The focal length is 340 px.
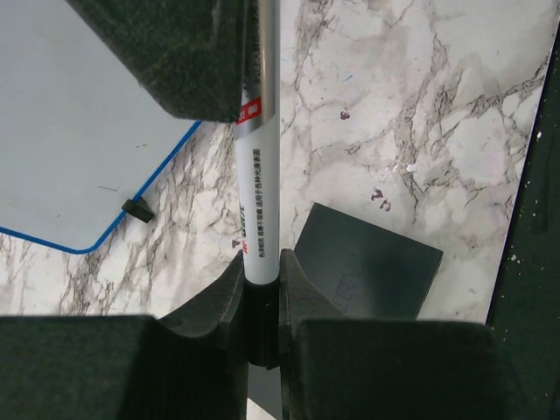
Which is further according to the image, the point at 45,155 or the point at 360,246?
the point at 45,155

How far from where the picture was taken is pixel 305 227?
0.885 feet

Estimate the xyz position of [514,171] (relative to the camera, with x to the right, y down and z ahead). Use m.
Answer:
(0.162, -0.030, 0.237)

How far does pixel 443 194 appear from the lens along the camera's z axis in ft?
0.834

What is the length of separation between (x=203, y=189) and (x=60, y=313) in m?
0.241

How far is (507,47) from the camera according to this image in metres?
0.256

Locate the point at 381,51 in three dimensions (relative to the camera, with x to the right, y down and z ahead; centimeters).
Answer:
(8.7, -14.4, 30.0)

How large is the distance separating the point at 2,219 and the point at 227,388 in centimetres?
35.5

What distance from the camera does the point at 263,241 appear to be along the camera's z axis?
3.49 inches

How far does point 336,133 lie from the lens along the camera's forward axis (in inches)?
11.89

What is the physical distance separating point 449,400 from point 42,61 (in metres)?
0.335

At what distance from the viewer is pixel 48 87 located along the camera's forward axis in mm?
273

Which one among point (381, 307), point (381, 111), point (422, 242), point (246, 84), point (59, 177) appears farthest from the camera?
point (59, 177)

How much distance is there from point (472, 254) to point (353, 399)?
0.244 metres

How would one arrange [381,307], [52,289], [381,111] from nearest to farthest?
[381,307]
[381,111]
[52,289]

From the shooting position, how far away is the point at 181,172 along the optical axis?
37.1 cm

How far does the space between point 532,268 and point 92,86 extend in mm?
361

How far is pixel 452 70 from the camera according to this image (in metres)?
0.270

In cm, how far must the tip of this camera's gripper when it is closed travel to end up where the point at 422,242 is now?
15.2

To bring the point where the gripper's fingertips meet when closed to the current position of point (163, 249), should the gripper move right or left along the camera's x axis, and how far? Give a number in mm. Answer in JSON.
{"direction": "left", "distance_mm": 119}

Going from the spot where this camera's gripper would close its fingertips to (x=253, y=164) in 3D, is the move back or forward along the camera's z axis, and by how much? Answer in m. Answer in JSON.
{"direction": "back", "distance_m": 0.073}

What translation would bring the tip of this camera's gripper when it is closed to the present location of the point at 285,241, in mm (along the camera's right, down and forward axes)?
(9, 5, 152)

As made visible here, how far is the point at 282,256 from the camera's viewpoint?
13.1 cm

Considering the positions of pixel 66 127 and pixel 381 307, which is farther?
pixel 66 127

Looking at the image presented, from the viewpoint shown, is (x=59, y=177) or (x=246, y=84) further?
(x=59, y=177)

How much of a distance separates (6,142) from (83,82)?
3.18 inches

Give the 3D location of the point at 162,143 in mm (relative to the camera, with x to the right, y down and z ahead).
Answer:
(-121, -71, 344)
